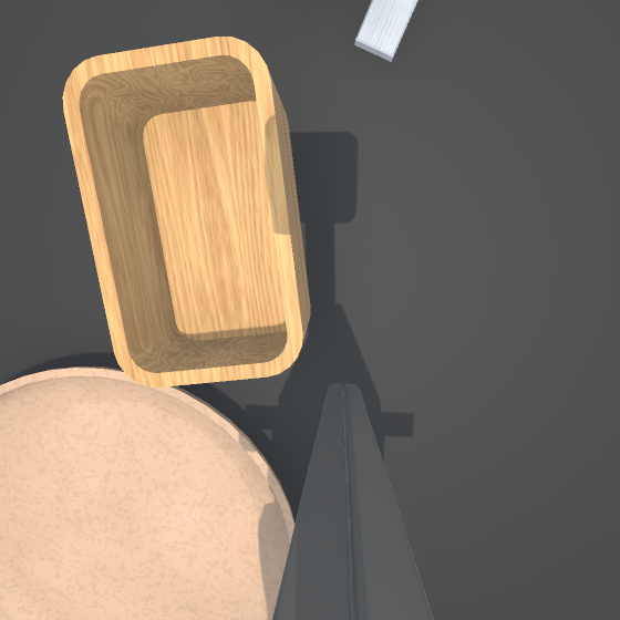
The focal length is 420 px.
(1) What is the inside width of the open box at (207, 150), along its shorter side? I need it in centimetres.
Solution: 6.8
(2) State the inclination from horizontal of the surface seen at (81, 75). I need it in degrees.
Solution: 0
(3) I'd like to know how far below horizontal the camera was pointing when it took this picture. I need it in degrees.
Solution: 79
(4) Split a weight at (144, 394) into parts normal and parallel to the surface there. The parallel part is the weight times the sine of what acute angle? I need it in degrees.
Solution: 29
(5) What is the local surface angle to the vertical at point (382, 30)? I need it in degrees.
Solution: 90
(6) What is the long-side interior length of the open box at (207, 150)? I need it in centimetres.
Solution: 11.7
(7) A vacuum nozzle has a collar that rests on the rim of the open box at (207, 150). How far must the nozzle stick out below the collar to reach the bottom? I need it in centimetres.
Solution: 5.4
